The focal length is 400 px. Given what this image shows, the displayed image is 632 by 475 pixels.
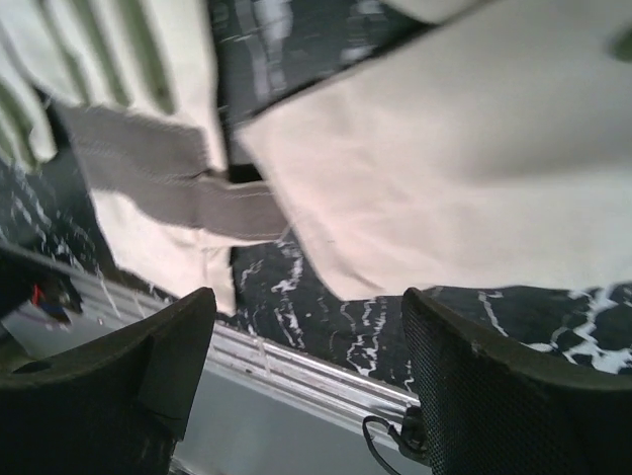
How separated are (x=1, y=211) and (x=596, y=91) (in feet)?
1.787

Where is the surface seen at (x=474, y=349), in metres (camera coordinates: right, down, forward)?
(0.034, 0.024, 0.085)

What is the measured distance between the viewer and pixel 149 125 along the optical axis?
24.0 cm

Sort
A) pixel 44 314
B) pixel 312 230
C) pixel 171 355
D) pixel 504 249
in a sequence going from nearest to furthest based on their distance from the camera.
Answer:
pixel 171 355 < pixel 504 249 < pixel 312 230 < pixel 44 314

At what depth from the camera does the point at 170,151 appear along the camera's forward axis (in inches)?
9.66

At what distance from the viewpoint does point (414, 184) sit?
0.178 m

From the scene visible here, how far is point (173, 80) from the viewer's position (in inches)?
8.40

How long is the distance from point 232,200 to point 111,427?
0.181m

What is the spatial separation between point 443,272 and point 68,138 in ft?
0.955

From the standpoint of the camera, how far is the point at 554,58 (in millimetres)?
131

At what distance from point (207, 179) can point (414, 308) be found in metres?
0.164

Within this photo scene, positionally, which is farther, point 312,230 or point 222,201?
point 222,201

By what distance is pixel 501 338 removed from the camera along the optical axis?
9.3 centimetres

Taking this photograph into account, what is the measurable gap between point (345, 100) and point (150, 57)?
0.369 feet

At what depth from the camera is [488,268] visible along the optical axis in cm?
18.7

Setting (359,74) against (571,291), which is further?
(571,291)

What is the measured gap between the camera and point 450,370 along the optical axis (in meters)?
0.096

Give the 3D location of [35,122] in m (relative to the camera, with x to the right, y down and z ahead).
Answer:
(-0.209, -0.086, 0.293)

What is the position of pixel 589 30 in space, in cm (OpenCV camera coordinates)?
(8.5, -6.5, 12.4)

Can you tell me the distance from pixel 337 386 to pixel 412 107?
0.862 ft

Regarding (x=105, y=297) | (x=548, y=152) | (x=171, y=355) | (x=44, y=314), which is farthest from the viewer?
(x=44, y=314)

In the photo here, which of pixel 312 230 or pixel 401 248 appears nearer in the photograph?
pixel 401 248

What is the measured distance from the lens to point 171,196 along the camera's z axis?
0.867ft
